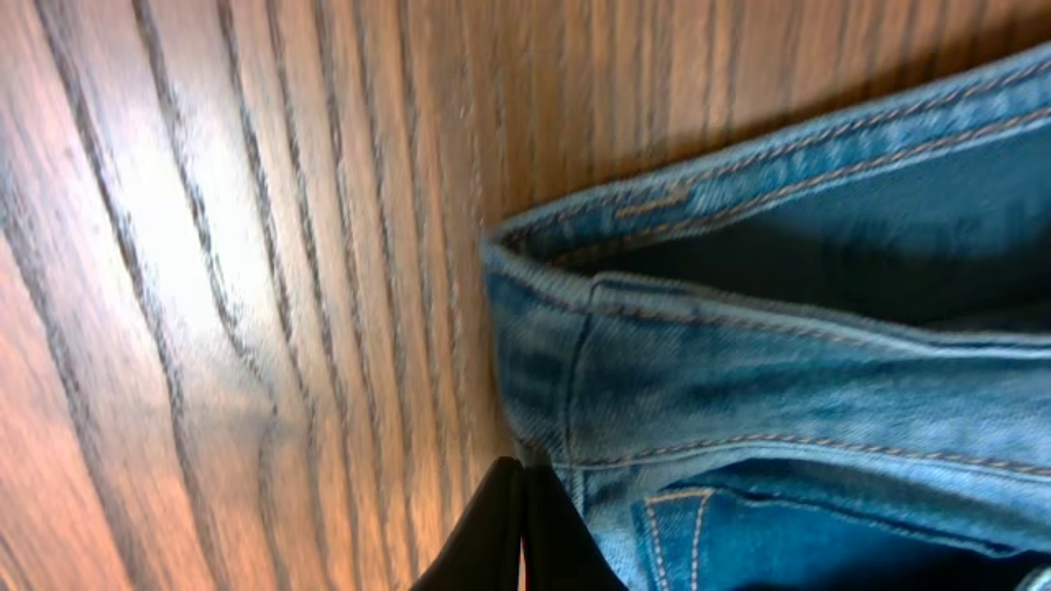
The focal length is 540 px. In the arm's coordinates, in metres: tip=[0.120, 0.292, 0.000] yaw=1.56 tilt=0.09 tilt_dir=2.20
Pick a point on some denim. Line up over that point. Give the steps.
Denim: pixel (772, 304)
Spot straight below the gripper: (519, 451)
Gap right in the image ≈ 0.043 m
Gap up in the image ≈ 0.031 m
Image right, in the arm's axes = (cos(yaw), sin(yaw)) = (cos(1.56), sin(1.56)) = (0.011, 1.000)
Image up, in the arm's axes = (-sin(yaw), cos(yaw)) = (-1.000, 0.011)
Move = gap right × image right + gap up × image up = 0.043 × (0.011, 1.000) + 0.031 × (-1.000, 0.011) = (-0.031, 0.043) m
Target = tip + move = (0.120, 0.292) + (-0.031, 0.043) = (0.089, 0.335) m
Length of the move = √((-0.031)² + 0.043²) = 0.053 m
Already lined up (within 0.02 m)? 0.053 ≥ 0.02, so no
